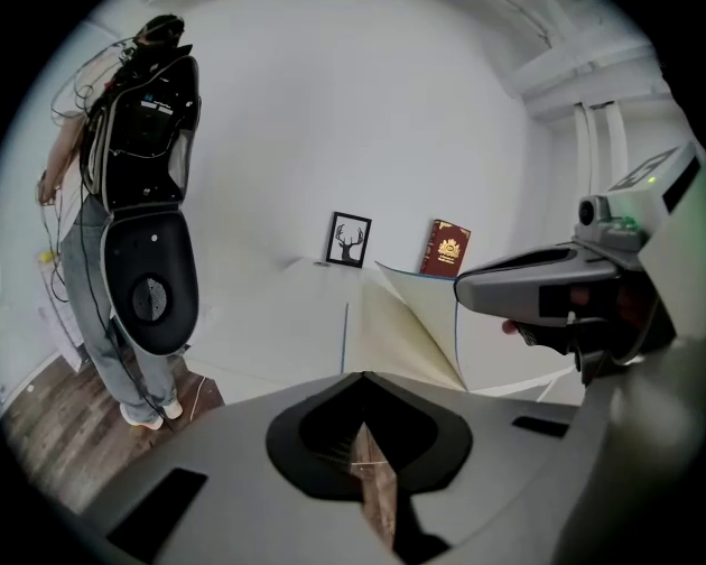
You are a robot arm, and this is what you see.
Question: What depth does the camera see the surface at <452, 184> at?
Answer: 59.5 cm.

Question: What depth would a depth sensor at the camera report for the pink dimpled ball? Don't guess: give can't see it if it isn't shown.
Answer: can't see it

Question: Compute the depth of the surface at <384, 255> in camera coordinates.
Answer: 68.5 cm.

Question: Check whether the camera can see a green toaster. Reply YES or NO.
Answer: NO.

